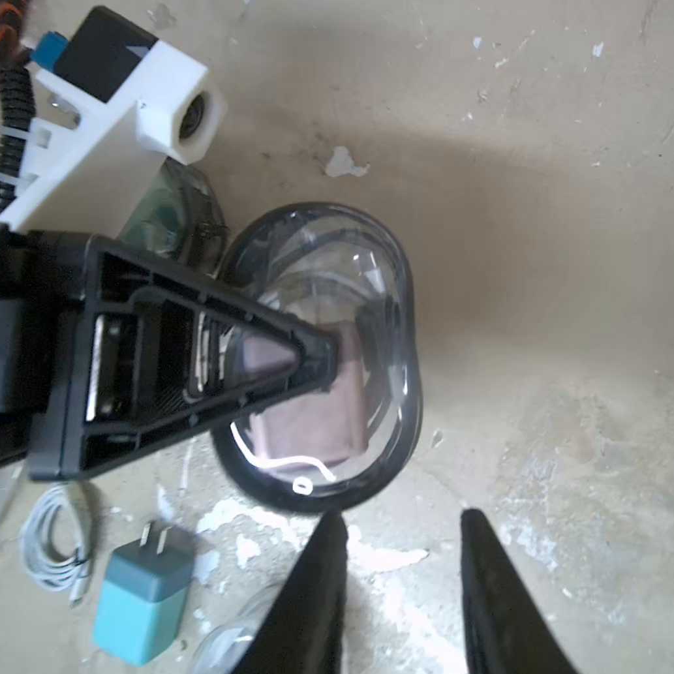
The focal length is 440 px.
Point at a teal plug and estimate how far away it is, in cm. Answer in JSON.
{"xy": [147, 581], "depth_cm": 23.9}
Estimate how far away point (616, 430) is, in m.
0.213
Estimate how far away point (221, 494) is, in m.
0.266
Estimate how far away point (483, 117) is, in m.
0.266
